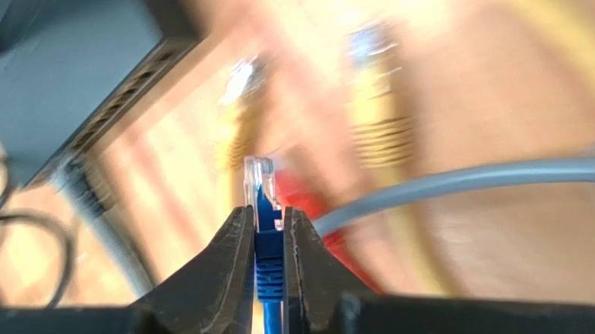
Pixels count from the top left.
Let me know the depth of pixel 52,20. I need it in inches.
8.1 in
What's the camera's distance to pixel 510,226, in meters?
0.152 m
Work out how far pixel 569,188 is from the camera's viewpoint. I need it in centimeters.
14.0 cm
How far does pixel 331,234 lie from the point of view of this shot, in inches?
7.4 in
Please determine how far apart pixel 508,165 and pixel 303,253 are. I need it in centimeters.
7.4 cm
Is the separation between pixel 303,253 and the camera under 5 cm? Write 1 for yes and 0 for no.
0
